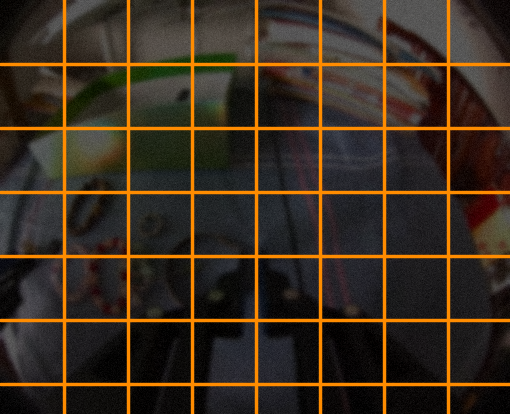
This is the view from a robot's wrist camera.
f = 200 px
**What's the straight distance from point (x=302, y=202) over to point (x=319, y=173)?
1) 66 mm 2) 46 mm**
2

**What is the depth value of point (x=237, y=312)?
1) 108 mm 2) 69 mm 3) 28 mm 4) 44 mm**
2

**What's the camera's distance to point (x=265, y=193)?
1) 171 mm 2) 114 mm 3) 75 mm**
1

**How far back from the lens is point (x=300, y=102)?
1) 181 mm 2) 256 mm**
2

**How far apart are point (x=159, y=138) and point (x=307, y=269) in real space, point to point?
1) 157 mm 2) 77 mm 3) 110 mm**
1

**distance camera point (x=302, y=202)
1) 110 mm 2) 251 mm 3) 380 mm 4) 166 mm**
4

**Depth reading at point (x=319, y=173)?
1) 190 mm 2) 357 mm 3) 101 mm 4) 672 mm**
1

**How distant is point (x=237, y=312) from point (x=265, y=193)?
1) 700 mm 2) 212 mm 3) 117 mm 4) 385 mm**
3

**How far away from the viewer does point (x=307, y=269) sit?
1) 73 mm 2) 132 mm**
2

